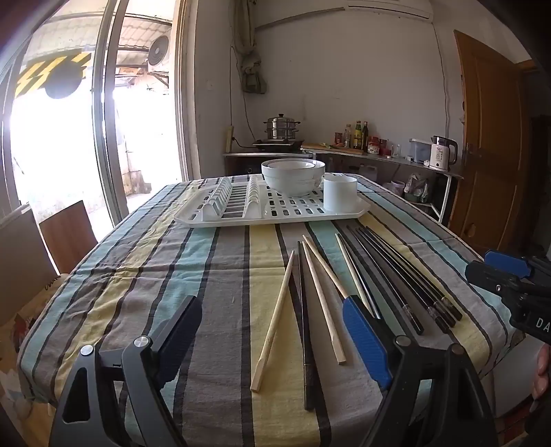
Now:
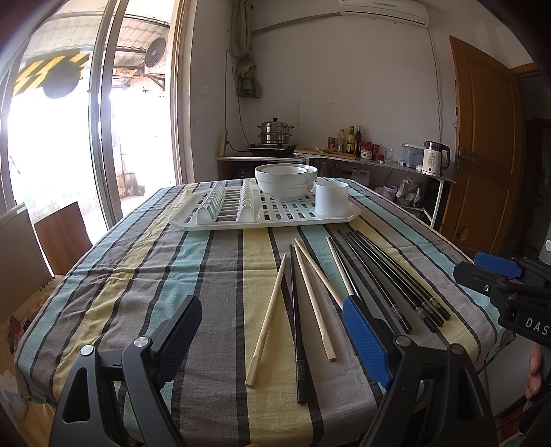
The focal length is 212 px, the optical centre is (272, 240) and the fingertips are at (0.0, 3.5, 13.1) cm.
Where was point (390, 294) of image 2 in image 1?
[401, 293]
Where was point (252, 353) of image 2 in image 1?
[258, 357]
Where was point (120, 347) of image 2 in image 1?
[121, 347]
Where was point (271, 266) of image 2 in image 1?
[279, 264]
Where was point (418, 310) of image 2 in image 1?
[430, 310]
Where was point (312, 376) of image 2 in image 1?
[321, 381]
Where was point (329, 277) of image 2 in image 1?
[339, 276]
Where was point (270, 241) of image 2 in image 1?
[277, 238]
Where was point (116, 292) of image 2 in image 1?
[119, 291]
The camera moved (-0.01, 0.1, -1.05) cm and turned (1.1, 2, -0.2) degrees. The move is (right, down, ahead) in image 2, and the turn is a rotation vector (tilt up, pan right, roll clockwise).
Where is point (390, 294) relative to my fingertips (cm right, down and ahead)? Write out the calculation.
Same point in image 1: (401, 293)
Lens distortion: too large to triangulate
Depth ≈ 22.6 cm
Right of the camera ≈ 14.4 cm
Down from the camera ≈ 6.6 cm
Offset = (right, down, depth) − fingertips = (14.4, 6.6, 22.6) − (0.0, 3.5, 13.1) = (14.4, 3.1, 9.5) cm
Between the fingers? no
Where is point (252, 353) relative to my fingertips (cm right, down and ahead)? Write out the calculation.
Same point in image 1: (258, 357)
Lens distortion: too large to triangulate
Depth ≈ 16.5 cm
Right of the camera ≈ -1.7 cm
Down from the camera ≈ 9.8 cm
Offset = (right, down, depth) − fingertips = (-1.7, 9.8, 16.5) − (0.0, 3.5, 13.1) = (-1.7, 6.3, 3.4) cm
Between the fingers? no
